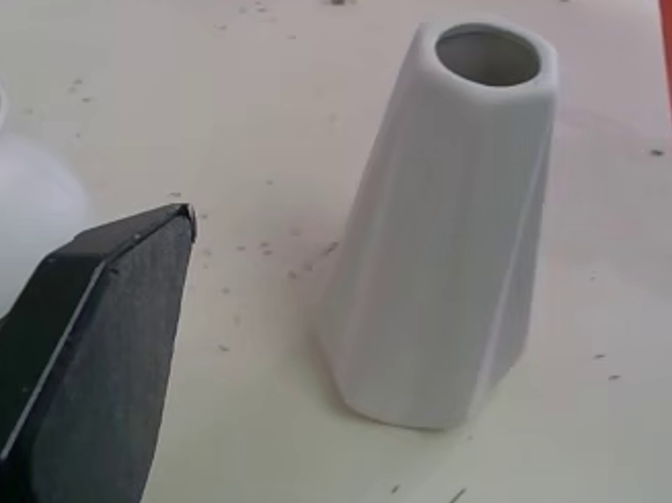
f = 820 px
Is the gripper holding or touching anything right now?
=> Nothing that I can see.
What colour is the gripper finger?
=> The gripper finger is black.
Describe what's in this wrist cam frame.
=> A faceted, tapered vase with an open top stands on a pale, speckled surface, with a dark gripper finger at the left and part of a rounded white object behind it.
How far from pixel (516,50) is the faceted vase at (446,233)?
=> Close to 5.5 cm.
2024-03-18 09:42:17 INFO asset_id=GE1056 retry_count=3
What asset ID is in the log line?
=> The asset ID is GE1056.
